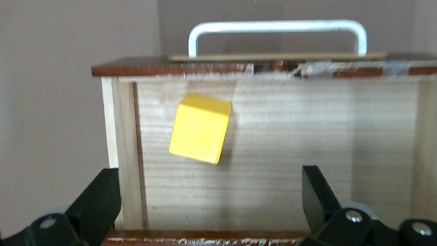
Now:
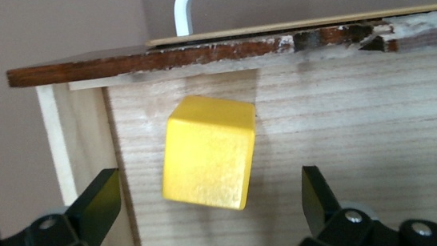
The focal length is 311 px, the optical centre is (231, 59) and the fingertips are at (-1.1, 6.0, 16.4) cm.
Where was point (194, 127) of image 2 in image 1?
[193, 112]
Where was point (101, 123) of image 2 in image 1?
[130, 104]
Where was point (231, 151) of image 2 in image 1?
[214, 128]
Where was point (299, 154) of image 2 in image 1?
[257, 138]
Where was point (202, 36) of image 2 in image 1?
[204, 58]
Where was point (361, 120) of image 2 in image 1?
[298, 120]
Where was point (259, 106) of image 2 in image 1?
[234, 104]
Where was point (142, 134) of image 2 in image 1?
[155, 114]
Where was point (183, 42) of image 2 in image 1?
[193, 60]
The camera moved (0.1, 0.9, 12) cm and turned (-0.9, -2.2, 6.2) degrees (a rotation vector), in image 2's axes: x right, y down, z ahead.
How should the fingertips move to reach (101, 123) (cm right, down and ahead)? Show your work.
Match in image 1: (130, 104)
Lens distortion: small
Corrected for the turn = (130, 104) rotated by (0.9, 2.2, -6.2) degrees = (148, 108)
Shift in x = 148 - 101 = 47 px
Pixels from centre = 148 - 231 = -83 px
Depth = (focal length × move right - pixels from centre × move ahead) / shift = (311 × 0.1 - (-83) × 12) / 47 = (31.1 - (-996)) / 47 = 1027.1 / 47 = 21.9 cm
Right of the camera = (x - centre x) × depth / focal length = (101 - 231) × 21.9 / 311 = -9.2 cm
Down from the camera = (y - centre y) × depth / focal length = (123 - 59) × 21.9 / 311 = 4.5 cm
From the fingertips = (right, down, depth) - fingertips = (-9.2, 4.5, 21.9) - (-1.1, 6.0, 16.4) = (-8.1, -1.5, 5.5) cm
Between the fingers? no
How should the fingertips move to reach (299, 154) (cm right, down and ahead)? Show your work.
Match in image 1: (257, 138)
Lens distortion: small
Corrected for the turn = (257, 138) rotated by (0.9, 2.2, -6.2) degrees = (277, 129)
Shift in y = 129 - 154 = -25 px
Pixels from centre = 129 - 59 = 70 px
Depth = (focal length × move down - pixels from centre × move ahead) / shift = (311 × 0.9 - 70 × 12) / (-25) = (279.9 - 840) / (-25) = -560.1 / (-25) = 22.4 cm
Right of the camera = (x - centre x) × depth / focal length = (299 - 231) × 22.4 / 311 = 4.9 cm
Down from the camera = (y - centre y) × depth / focal length = (154 - 59) × 22.4 / 311 = 6.8 cm
From the fingertips = (right, down, depth) - fingertips = (4.9, 6.8, 22.4) - (-1.1, 6.0, 16.4) = (6.0, 0.8, 6.0) cm
Between the fingers? no
